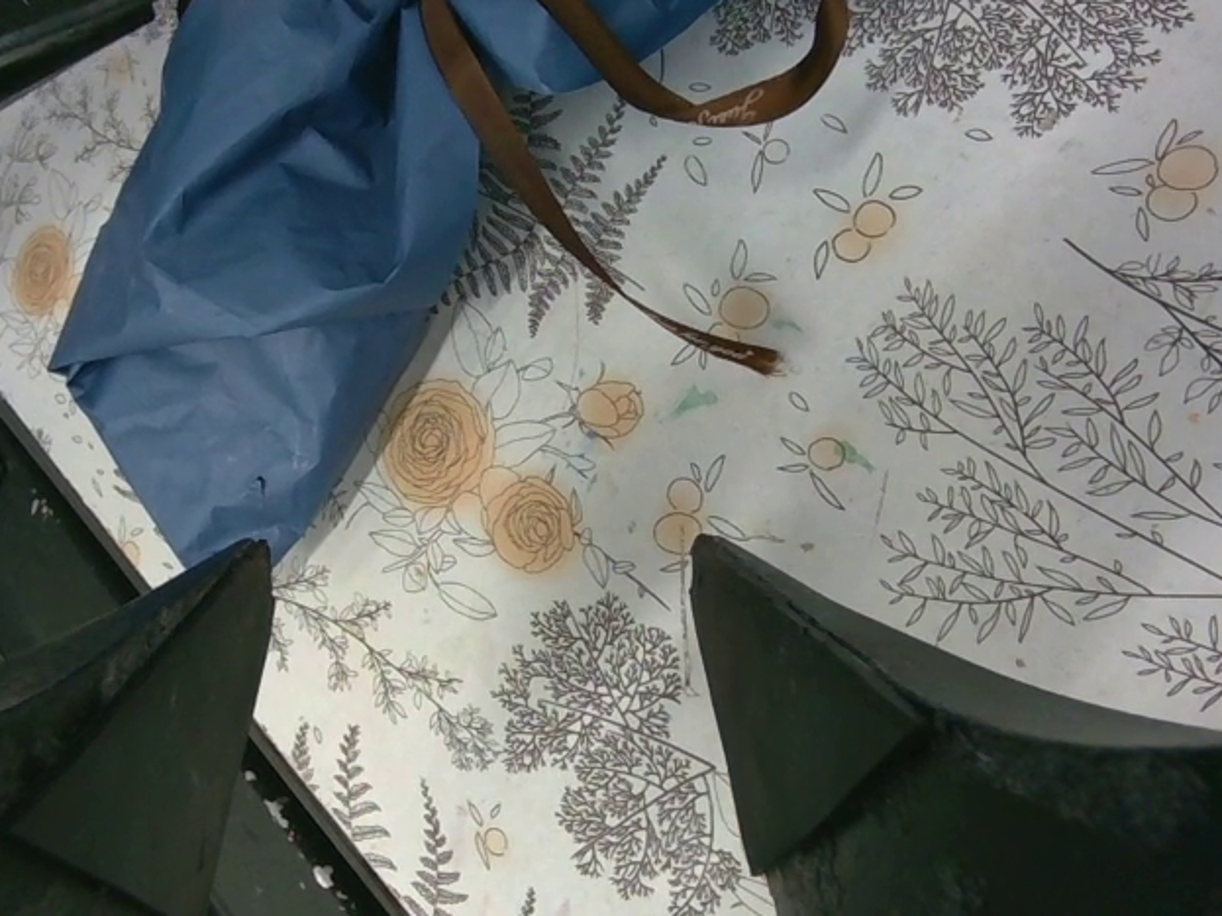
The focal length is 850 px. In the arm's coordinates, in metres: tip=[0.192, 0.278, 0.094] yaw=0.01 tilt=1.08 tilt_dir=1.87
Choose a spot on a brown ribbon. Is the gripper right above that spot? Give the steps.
Brown ribbon: pixel (750, 106)
Spot straight below the gripper: (641, 562)
Gap right in the picture ≈ 0.044 m
Gap up in the picture ≈ 0.088 m
Picture right, in the arm's axes = (cos(yaw), sin(yaw)) = (cos(0.01), sin(0.01)) = (1.000, 0.010)
Picture up, in the arm's axes = (-sin(yaw), cos(yaw)) = (-0.010, 1.000)
Move = gap right × picture right + gap up × picture up = 0.044 × (1.000, 0.010) + 0.088 × (-0.010, 1.000) = (0.043, 0.088) m
Goal = tip + move = (0.192, 0.278) + (0.043, 0.088) = (0.235, 0.366) m
Length of the move = √(0.043² + 0.088²) = 0.098 m
Lined up (within 0.02 m)? 0.098 ≥ 0.02, so no
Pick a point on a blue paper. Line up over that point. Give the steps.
Blue paper: pixel (289, 224)
Spot straight below the gripper: (641, 562)
Gap right in the picture ≈ -0.069 m
Gap up in the picture ≈ 0.085 m
Picture right, in the arm's axes = (cos(yaw), sin(yaw)) = (cos(0.01), sin(0.01)) = (1.000, 0.010)
Picture up, in the arm's axes = (-sin(yaw), cos(yaw)) = (-0.010, 1.000)
Move = gap right × picture right + gap up × picture up = -0.069 × (1.000, 0.010) + 0.085 × (-0.010, 1.000) = (-0.070, 0.084) m
Goal = tip + move = (0.192, 0.278) + (-0.070, 0.084) = (0.122, 0.362) m
Length of the move = √((-0.070)² + 0.084²) = 0.109 m
Lined up before the move (within 0.02 m)? 0.109 ≥ 0.02, so no
